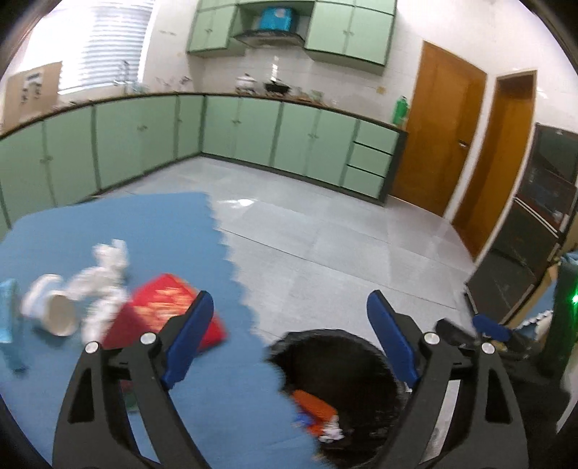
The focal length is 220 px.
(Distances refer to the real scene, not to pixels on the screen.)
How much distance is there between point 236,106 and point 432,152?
227.3 cm

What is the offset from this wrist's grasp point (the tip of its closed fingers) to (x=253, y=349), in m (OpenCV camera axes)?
(-0.037, 0.075, 0.063)

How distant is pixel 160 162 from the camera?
6.023ft

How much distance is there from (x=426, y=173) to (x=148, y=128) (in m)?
2.969

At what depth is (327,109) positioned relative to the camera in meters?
1.775

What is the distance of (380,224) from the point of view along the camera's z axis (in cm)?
172.5

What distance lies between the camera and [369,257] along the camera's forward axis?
1.298m

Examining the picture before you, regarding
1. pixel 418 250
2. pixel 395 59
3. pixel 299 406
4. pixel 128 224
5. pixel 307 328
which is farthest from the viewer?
pixel 395 59

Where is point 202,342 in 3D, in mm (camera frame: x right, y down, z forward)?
(-83, 100, 179)

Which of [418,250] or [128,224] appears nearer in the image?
[128,224]

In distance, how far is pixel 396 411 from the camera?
1.025 ft

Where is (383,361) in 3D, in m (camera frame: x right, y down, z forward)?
(0.207, 0.283, 0.412)

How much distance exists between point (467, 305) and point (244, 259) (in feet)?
4.683

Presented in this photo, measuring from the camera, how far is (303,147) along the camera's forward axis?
6.650ft

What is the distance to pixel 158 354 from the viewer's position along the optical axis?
0.062 m

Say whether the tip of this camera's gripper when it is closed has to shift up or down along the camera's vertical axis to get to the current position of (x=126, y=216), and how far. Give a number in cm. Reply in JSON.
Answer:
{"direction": "up", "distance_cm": 7.2}

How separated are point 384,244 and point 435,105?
6.092 ft

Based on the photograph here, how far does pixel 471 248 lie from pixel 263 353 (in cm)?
240.7

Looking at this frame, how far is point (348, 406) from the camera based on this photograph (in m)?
0.445

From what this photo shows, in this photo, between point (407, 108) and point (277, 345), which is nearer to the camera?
point (277, 345)

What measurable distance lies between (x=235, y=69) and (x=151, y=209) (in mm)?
2903

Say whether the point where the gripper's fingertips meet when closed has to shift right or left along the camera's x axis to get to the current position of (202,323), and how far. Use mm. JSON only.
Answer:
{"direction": "left", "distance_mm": 43}

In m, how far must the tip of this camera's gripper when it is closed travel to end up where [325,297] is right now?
0.888

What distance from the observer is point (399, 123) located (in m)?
1.789

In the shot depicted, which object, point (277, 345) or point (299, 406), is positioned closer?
point (277, 345)

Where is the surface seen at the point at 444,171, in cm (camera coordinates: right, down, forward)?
(183.7, -77.8, 211.5)

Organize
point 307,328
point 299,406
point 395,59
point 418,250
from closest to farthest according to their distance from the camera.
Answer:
point 299,406
point 307,328
point 418,250
point 395,59
